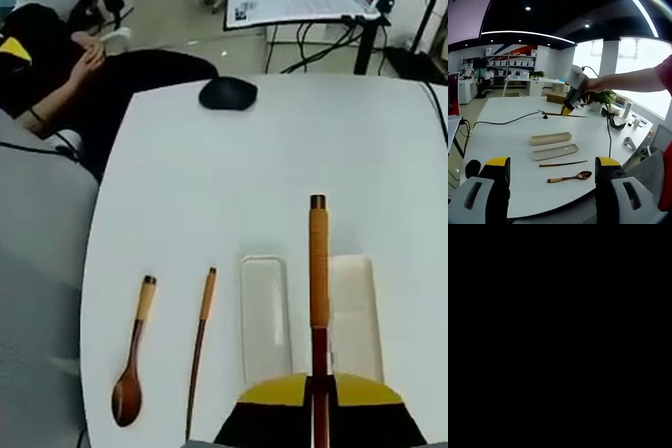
<question>Let me check the distance from the cutlery case at (265, 316) to the white table at (273, 170). Use a full sentence.</question>
<answer>From the cutlery case at (265, 316) to the white table at (273, 170) it is 19.2 centimetres.</answer>
<question>Report the depth value at the white table at (273, 170). Use a full sentence.</question>
<answer>The picture puts the white table at (273, 170) at a depth of 38.9 centimetres.</answer>
<question>closer to camera: the point at (355, 339) or the wooden spoon at (130, 363)? Use a full sentence.</question>
<answer>In the comparison between the point at (355, 339) and the wooden spoon at (130, 363), the closer to the camera is the point at (355, 339).</answer>
<question>Tell me if the cutlery case at (265, 316) is nearer to the camera than 60 centimetres. Reply YES or NO.</question>
<answer>YES</answer>
<question>Which of these two is further from the camera: the point at (320, 249), the point at (410, 292)? Use a full sentence.</question>
<answer>Seen from the camera, of the point at (320, 249) and the point at (410, 292) the further one is the point at (410, 292).</answer>
